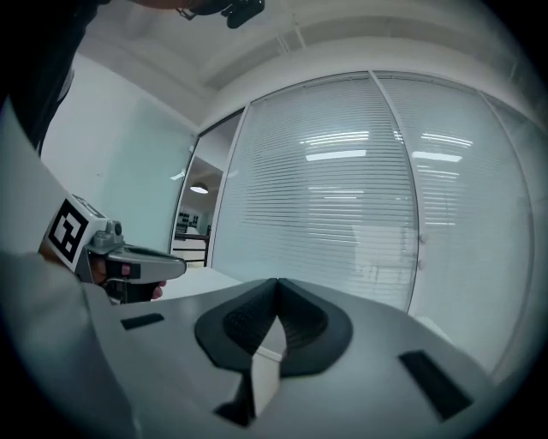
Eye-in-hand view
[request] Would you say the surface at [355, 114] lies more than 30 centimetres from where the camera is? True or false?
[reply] true
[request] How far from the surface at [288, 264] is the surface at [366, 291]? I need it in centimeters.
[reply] approx 33.0 centimetres
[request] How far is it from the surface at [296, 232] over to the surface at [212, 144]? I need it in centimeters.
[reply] I get 186.0 centimetres.
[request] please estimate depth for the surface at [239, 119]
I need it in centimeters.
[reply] It's roughly 113.3 centimetres from the lens.
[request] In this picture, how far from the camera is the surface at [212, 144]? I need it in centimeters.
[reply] Maybe 164.3 centimetres.
